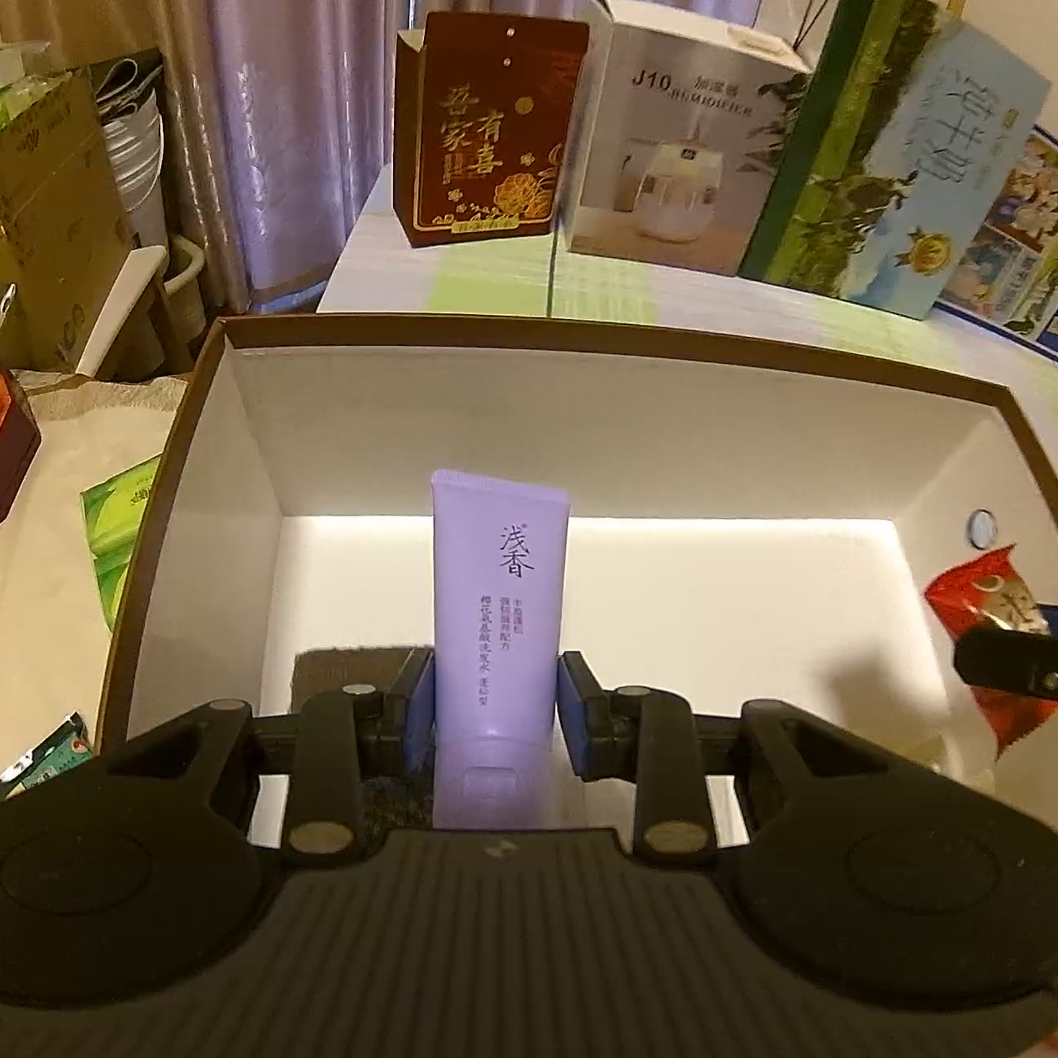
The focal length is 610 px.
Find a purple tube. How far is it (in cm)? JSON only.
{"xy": [499, 534], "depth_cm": 14.7}
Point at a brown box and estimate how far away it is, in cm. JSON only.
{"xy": [485, 86], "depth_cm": 30.2}
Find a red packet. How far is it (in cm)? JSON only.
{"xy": [983, 589], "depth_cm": 14.7}
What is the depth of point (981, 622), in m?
0.142
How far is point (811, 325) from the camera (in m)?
0.395
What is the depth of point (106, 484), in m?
0.470
